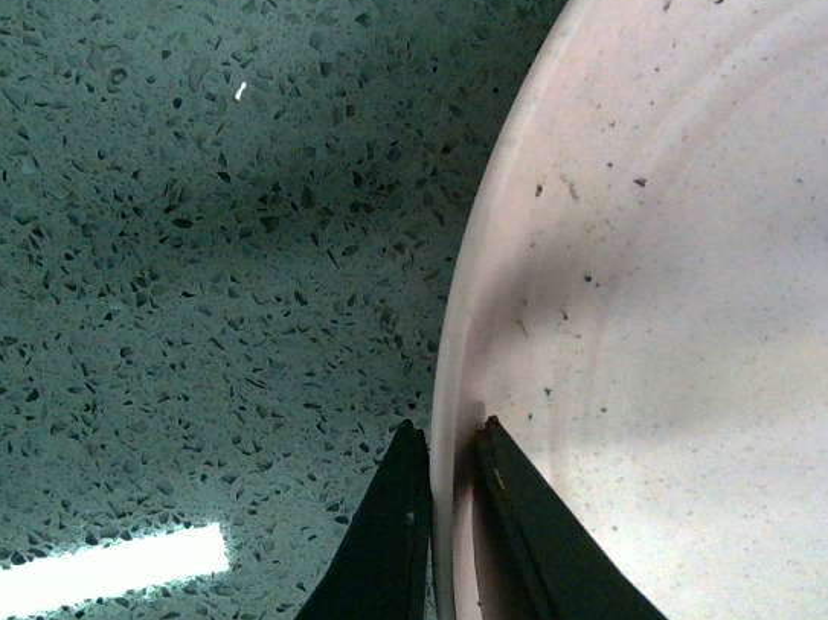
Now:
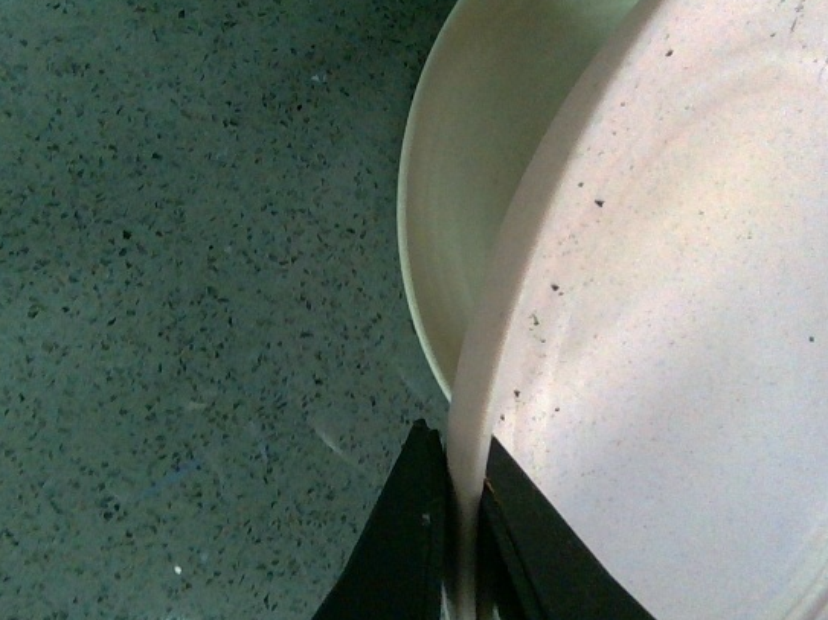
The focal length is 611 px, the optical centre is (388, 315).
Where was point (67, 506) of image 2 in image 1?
out of view
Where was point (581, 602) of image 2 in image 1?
on the gripper
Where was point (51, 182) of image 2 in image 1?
out of view
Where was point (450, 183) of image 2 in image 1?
out of view
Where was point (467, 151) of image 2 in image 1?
out of view
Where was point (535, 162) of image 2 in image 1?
moved
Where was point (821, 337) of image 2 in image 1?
out of view
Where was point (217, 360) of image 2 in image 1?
out of view
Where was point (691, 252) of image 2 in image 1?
out of view
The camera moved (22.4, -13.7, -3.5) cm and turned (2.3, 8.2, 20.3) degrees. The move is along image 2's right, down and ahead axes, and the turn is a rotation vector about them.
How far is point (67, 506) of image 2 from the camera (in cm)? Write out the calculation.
Same point in image 1: out of view, so can't triangulate
Estimated depth ≈ 18.3 cm
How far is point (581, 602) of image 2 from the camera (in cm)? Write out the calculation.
Same point in image 1: it moves with the camera, so can't triangulate
Estimated depth ≈ 6.4 cm
